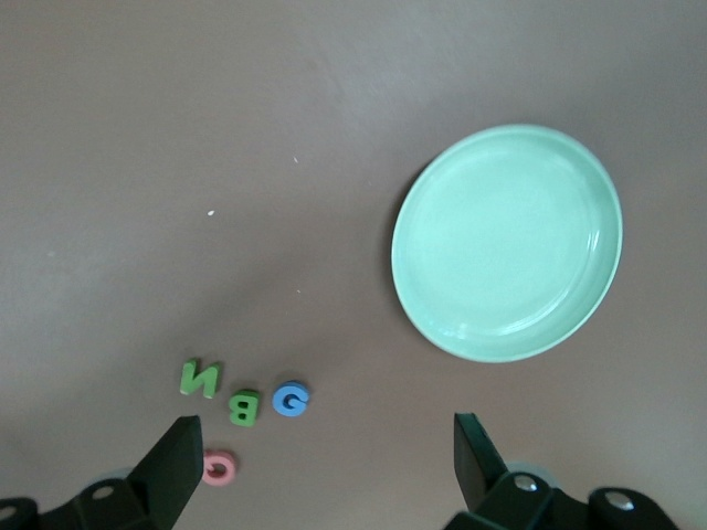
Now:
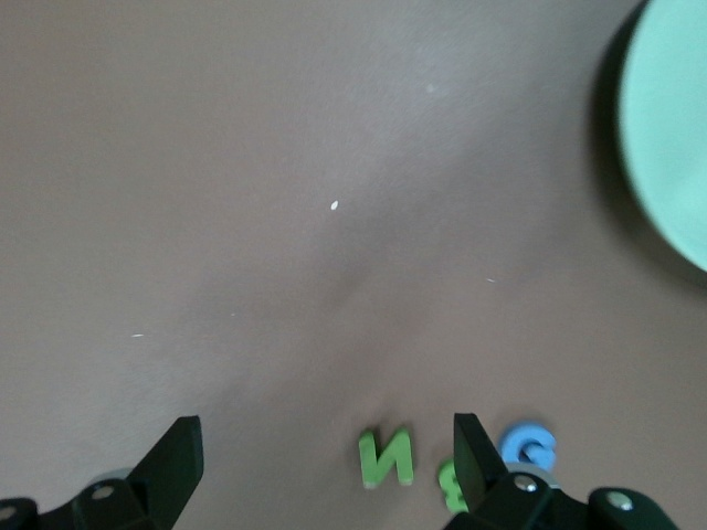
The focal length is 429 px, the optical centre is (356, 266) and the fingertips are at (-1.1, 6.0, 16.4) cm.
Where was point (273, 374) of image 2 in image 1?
[140, 306]
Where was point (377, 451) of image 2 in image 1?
[195, 373]
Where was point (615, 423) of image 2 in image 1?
[351, 400]
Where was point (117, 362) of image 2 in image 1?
[31, 268]
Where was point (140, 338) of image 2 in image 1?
[52, 257]
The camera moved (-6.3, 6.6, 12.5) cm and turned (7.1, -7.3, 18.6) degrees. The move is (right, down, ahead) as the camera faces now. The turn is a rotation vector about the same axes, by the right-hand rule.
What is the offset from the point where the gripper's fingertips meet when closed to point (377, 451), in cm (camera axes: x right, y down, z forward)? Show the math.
Same point in image 1: (195, 373)
Lens distortion: small
With the camera's turn undone = (195, 373) rotated by (-7.1, 7.3, -18.6) degrees = (299, 464)
Parallax in x = 299 - 377 = -78 px
Pixels from centre = 299 - 356 = -57 px
Depth = (focal length * move right - pixels from centre * move ahead) / parallax = (429 * (-6.3) - (-57) * 12.5) / (-78) = (-2702.7 - (-712.5)) / (-78) = -1990.2 / (-78) = 25.5 cm
Right of the camera = (x - centre x) * depth / focal length = (377 - 356) * 25.5 / 429 = 1.2 cm
Down from the camera = (y - centre y) * depth / focal length = (451 - 266) * 25.5 / 429 = 11.0 cm
From the fingertips = (right, down, depth) - fingertips = (1.2, 11.0, 25.5) - (-1.1, 6.0, 16.4) = (2.3, 5.0, 9.1) cm
Between the fingers? no
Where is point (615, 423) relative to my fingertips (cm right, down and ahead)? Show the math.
Same point in image 1: (351, 400)
Lens distortion: small
With the camera's turn undone = (351, 400) rotated by (-7.1, 7.3, -18.6) degrees = (461, 447)
Parallax in x = 461 - 615 = -154 px
Pixels from centre = 461 - 356 = 105 px
Depth = (focal length * move right - pixels from centre * move ahead) / parallax = (429 * (-6.3) - 105 * 12.5) / (-154) = (-2702.7 - 1312.5) / (-154) = -4015.2 / (-154) = 26.1 cm
Right of the camera: about 16.1 cm
Down from the camera: about 9.6 cm
From the fingertips = (right, down, depth) - fingertips = (16.1, 9.6, 26.1) - (-1.1, 6.0, 16.4) = (17.2, 3.6, 9.7) cm
Between the fingers? no
